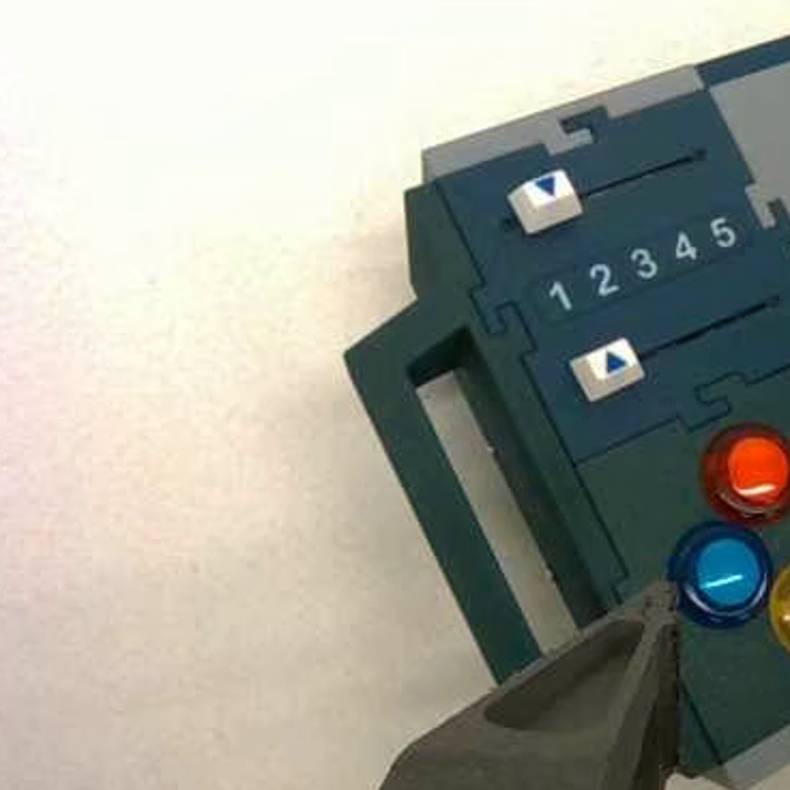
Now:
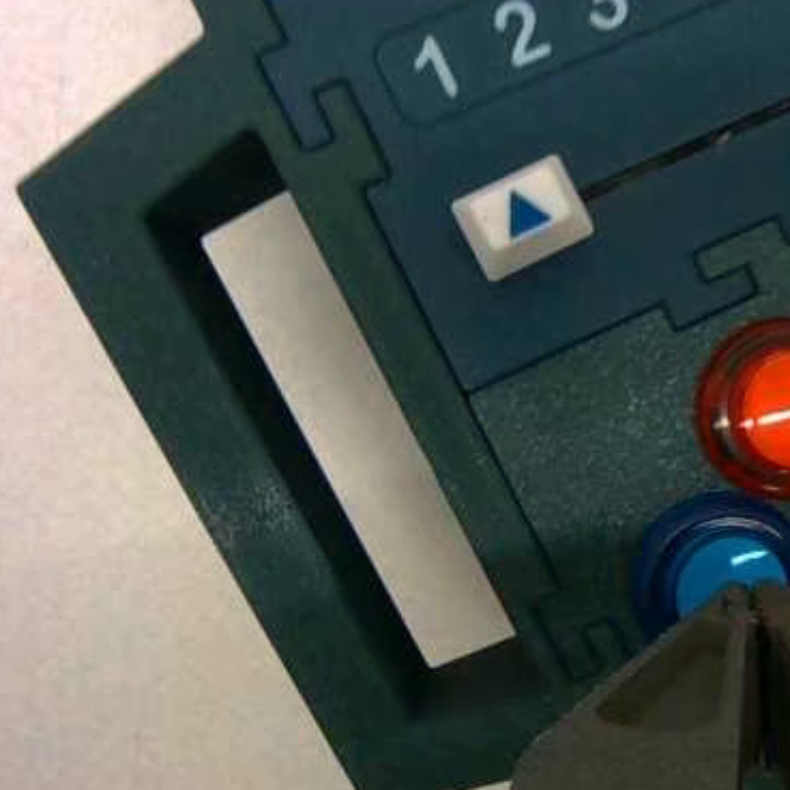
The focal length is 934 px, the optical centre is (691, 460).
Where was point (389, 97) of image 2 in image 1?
[536, 310]
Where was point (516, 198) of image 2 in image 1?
[609, 353]
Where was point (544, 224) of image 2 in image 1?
[623, 367]
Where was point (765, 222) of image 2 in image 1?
[734, 374]
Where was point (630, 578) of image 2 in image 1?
[668, 569]
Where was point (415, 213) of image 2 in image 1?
[549, 367]
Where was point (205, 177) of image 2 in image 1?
[436, 351]
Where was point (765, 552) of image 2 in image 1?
[746, 555]
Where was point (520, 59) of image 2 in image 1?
[603, 292]
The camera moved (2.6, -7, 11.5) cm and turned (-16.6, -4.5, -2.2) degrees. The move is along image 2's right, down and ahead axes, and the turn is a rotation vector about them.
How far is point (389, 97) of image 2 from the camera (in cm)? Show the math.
Same point in image 1: (536, 310)
Lens distortion: small
With the camera's turn undone = (536, 310) rotated by (16.6, 4.5, 2.2) degrees = (612, 8)
Shift in x = 612 − 389 = 223 px
Pixels from centre = 612 − 691 = -79 px
Depth = (focal length × move right − pixels from centre × move ahead) / shift = (934 × 2.6 − (-79) × 11.5) / 223 = (2428.4 − (-908.5)) / 223 = 3336.9 / 223 = 15.0 cm
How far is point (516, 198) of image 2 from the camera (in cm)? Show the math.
Same point in image 1: (609, 353)
Lens distortion: small
With the camera's turn undone = (609, 353) rotated by (16.6, 4.5, 2.2) degrees = (689, 60)
Shift in x = 689 − 516 = 173 px
Pixels from centre = 689 − 691 = -2 px
Depth = (focal length × move right − pixels from centre × move ahead) / shift = (934 × 2.6 − (-2) × 11.5) / 173 = (2428.4 − (-23)) / 173 = 2451.4 / 173 = 14.2 cm
